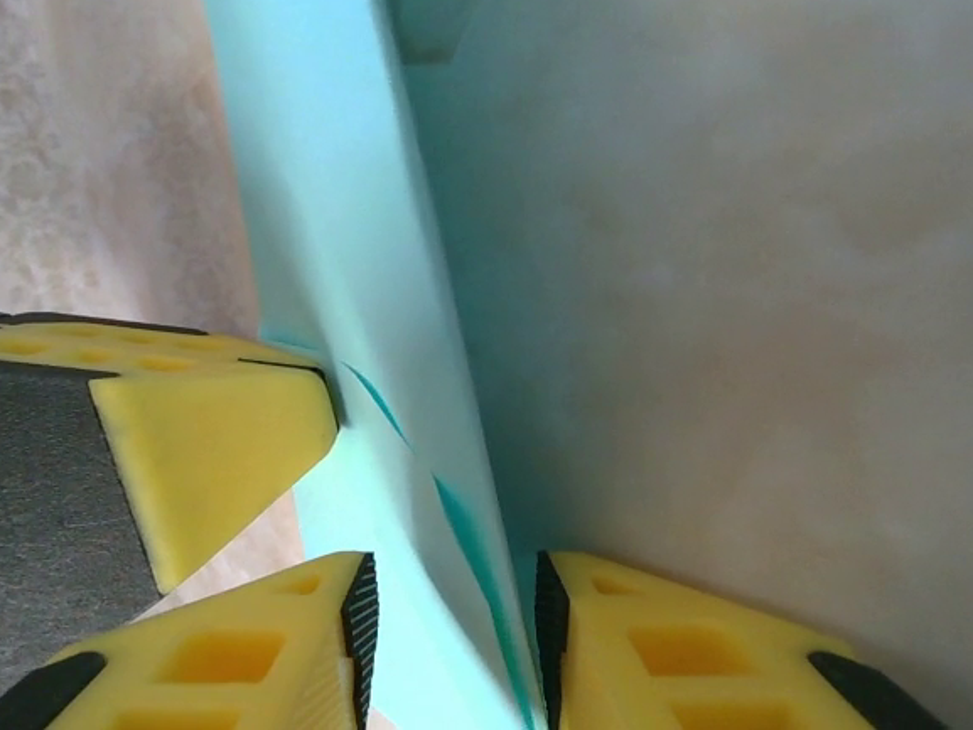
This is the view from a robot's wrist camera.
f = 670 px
Query: Horizontal and vertical move so the jaws point at the paper at (336, 225)?
A. left 0.8 inches, then down 1.6 inches
B. right 0.8 inches, then down 1.6 inches
C. left 0.8 inches, then up 1.6 inches
D. right 0.8 inches, then up 1.6 inches
Result: C
Query: What's the depth to the paper at (336, 225)?
A. 1.0 inches
B. 4.4 inches
C. 9.1 inches
D. 2.1 inches
Result: B
